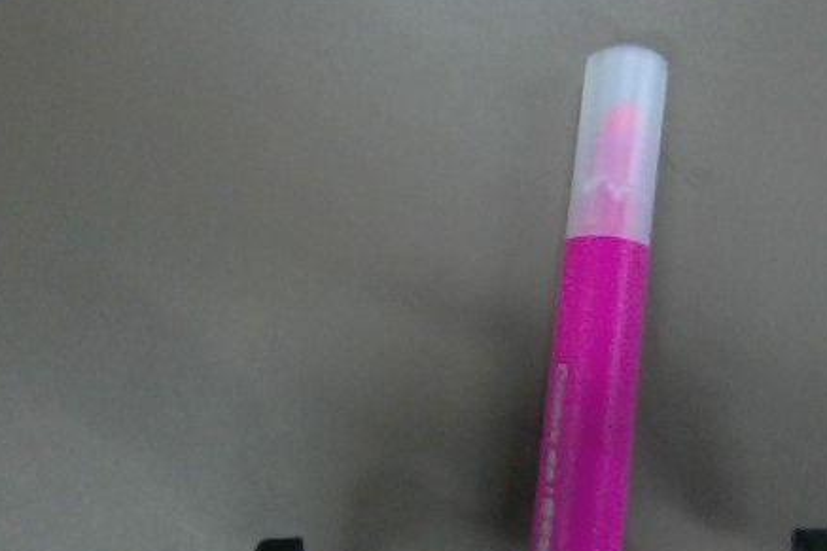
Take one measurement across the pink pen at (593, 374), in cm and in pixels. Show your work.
Physical size ≈ 1.5 cm
Edges: (549, 370), (635, 378)
Size in the image = √((635 − 549)² + (378 − 370)²) = 86 px
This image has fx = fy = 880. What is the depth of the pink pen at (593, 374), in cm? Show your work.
Distance from the camera = focal length × physical size / size in the image = 880 × 1.5 / 86 = 15.3 cm
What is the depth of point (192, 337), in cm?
16.2
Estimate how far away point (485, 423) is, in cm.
16.2
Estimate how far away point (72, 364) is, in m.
0.160
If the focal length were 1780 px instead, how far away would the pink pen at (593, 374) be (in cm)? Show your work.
Distance from the camera = focal length × physical size / size in the image = 1780 × 1.5 / 86 = 31.0 cm
